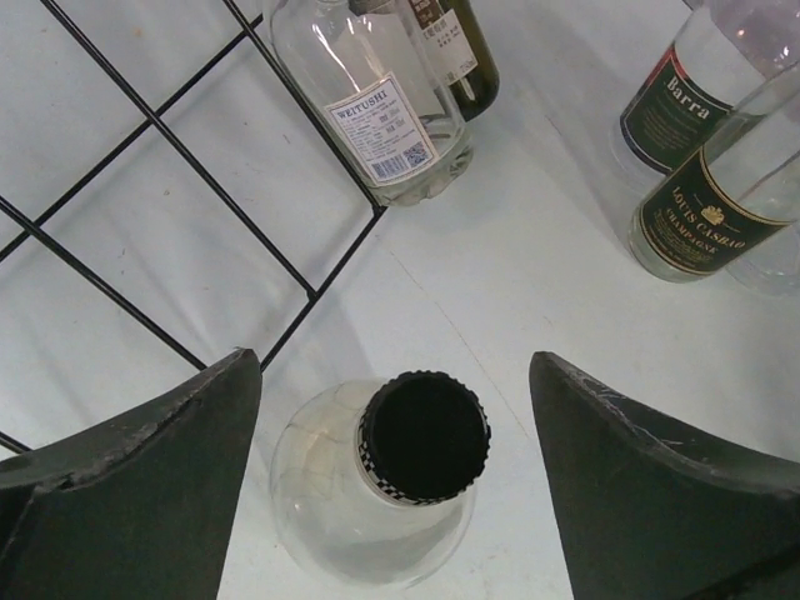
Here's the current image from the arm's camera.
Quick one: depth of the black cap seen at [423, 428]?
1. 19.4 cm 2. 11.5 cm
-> 2
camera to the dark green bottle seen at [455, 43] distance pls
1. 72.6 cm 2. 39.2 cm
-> 2
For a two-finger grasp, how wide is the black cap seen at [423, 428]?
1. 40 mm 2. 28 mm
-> 2
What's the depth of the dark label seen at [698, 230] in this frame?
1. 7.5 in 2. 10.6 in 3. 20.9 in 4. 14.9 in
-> 4
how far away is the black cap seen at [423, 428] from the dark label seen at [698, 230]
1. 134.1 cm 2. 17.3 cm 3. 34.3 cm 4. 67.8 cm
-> 3
